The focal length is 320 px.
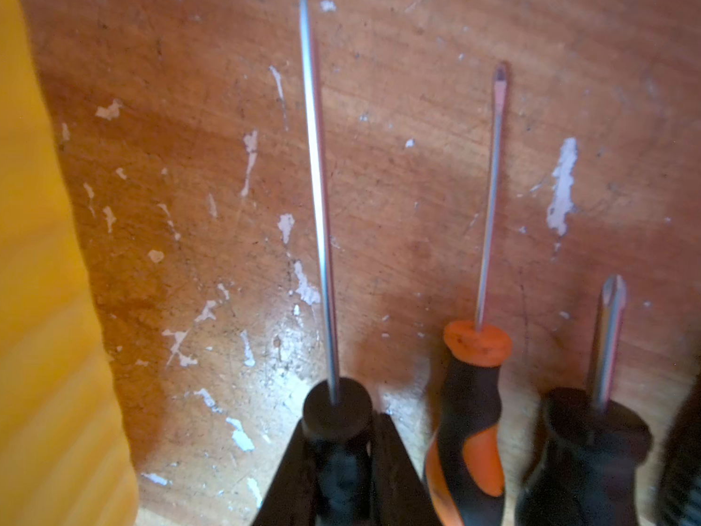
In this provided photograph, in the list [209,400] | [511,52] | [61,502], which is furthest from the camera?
[209,400]

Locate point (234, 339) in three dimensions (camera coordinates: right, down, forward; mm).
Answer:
(-44, 27, 118)

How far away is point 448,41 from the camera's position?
0.310ft

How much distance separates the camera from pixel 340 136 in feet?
0.335

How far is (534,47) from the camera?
0.306 ft

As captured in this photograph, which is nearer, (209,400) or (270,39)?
(270,39)

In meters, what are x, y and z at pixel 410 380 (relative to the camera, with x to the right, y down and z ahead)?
(0.022, 0.040, 0.116)

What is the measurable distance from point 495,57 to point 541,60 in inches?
0.53

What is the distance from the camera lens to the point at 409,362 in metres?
0.115

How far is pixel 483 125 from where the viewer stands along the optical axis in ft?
0.322

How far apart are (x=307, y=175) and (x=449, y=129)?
1.87 inches

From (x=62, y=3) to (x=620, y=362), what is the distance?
0.717ft

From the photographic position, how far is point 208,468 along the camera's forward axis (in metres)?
0.130

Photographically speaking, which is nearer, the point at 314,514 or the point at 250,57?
the point at 314,514

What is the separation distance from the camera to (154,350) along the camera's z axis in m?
0.122

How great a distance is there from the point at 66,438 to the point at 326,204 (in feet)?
0.283

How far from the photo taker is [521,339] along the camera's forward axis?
0.361 ft

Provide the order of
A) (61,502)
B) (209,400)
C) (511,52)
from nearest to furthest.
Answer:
1. (61,502)
2. (511,52)
3. (209,400)

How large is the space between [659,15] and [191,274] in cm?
16.4

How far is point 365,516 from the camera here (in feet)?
0.270

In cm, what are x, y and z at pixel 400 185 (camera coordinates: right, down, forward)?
(1.6, -2.4, 10.3)

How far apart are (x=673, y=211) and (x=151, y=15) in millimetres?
175
